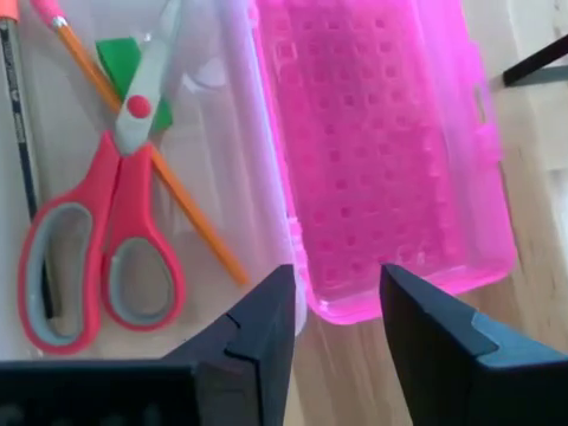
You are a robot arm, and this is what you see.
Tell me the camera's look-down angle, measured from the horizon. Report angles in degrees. 75 deg
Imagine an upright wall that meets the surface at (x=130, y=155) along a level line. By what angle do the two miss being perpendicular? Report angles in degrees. 10 deg
